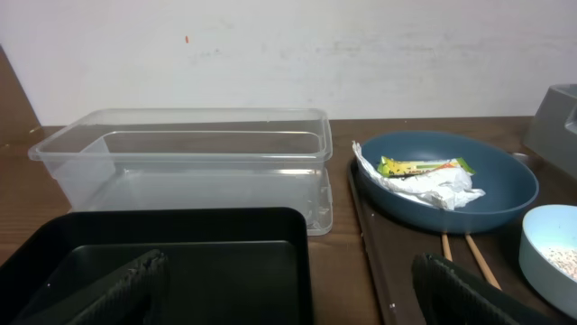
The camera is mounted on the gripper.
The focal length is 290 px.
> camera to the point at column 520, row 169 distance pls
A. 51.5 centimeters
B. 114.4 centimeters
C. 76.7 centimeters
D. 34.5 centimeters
D.
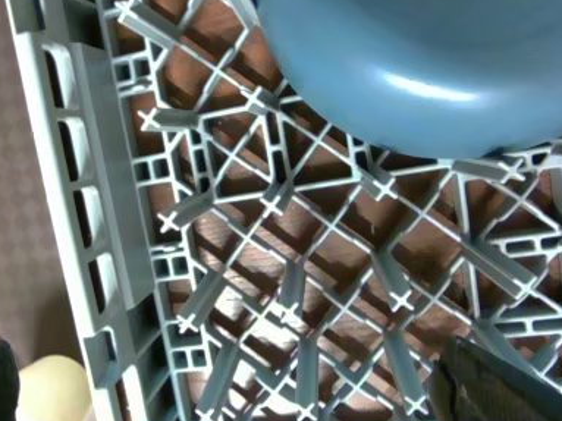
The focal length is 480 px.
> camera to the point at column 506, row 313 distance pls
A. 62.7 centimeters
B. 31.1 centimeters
B.
